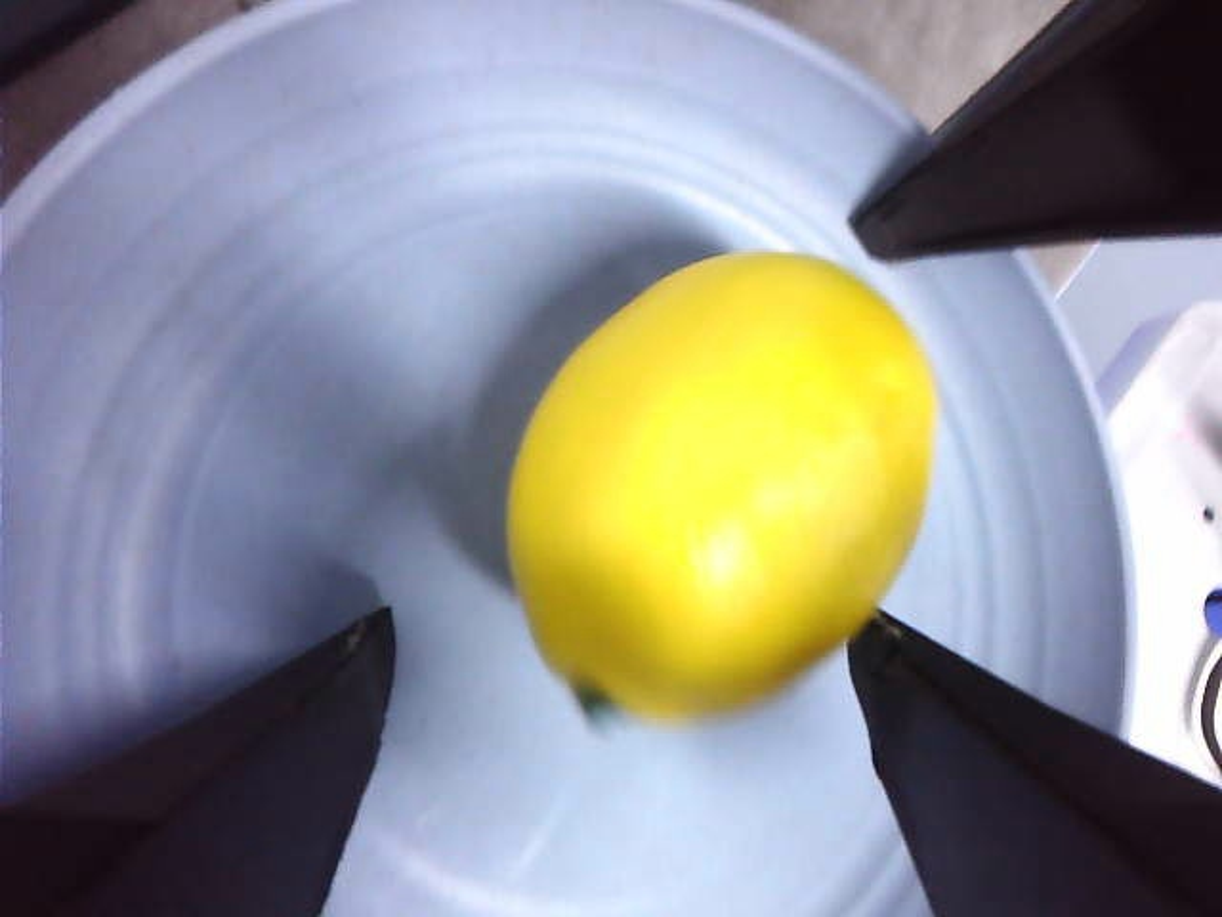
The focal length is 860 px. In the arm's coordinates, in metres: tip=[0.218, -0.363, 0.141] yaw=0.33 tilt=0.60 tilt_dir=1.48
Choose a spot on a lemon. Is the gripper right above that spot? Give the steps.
Lemon: pixel (718, 486)
Going straight down, the gripper lands at: (624, 634)
Offset right in the image ~ 0.000 m
Offset up in the image ~ 0.017 m
Image right, in the arm's axes = (cos(yaw), sin(yaw)) = (cos(0.33), sin(0.33)) = (0.946, 0.324)
Image up, in the arm's axes = (-sin(yaw), cos(yaw)) = (-0.324, 0.946)
Move = offset right * image right + offset up * image up = 0.000 * (0.946, 0.324) + 0.017 * (-0.324, 0.946) = (-0.006, 0.016) m
New position = tip + move = (0.218, -0.363) + (-0.006, 0.016) = (0.212, -0.347) m
Distance to move = sqrt((-0.006)**2 + 0.016**2) = 0.017 m
Lined up (within 0.02 m)? 0.017 < 0.02, so yes
